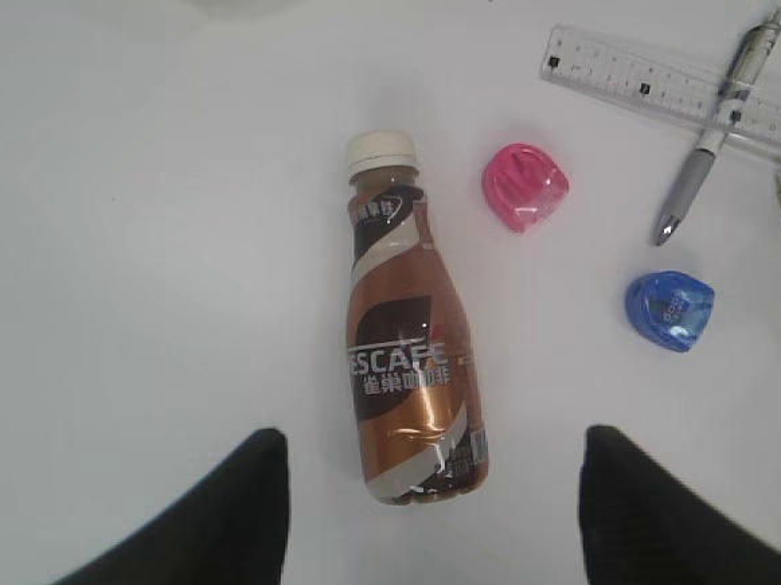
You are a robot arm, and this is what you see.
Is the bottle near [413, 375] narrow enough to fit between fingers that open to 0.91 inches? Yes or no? no
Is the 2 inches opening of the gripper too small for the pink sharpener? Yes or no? no
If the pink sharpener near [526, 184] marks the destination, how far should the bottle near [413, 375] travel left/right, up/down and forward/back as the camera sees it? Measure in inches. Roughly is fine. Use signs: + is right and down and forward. (2, -4, 2)
